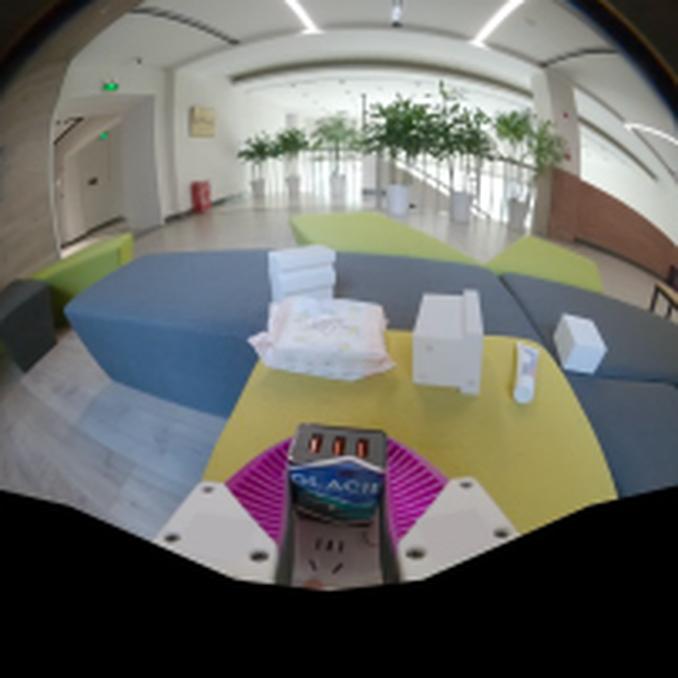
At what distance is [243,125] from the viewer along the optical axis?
195.70 inches

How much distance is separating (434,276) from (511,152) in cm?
421.0

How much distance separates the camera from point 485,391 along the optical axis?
0.302 meters

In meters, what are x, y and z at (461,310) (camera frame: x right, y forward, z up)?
(0.138, 0.309, 0.031)

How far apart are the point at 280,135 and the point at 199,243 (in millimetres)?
3675

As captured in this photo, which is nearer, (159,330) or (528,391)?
(528,391)

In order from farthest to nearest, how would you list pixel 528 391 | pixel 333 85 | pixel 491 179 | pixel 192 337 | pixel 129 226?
pixel 333 85
pixel 129 226
pixel 491 179
pixel 192 337
pixel 528 391

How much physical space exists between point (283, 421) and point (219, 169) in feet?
19.941

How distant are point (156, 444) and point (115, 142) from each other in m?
7.918

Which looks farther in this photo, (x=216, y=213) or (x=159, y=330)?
(x=216, y=213)

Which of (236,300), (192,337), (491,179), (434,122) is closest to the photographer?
(192,337)

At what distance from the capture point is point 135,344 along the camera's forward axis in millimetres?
624

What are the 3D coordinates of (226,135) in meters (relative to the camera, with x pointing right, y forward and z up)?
(-2.277, 4.596, 4.128)

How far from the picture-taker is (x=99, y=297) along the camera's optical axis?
0.661 metres

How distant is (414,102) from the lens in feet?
10.191

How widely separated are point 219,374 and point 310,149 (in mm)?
5816

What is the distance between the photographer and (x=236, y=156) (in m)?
5.098

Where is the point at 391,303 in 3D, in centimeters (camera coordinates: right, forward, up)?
(10.5, 58.1, 7.0)

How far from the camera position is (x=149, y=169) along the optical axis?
334.5 cm

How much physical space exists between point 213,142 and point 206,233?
2.881 meters

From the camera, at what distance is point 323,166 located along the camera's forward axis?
17.174 ft

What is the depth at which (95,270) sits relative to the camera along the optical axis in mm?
1225

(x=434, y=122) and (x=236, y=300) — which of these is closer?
(x=236, y=300)
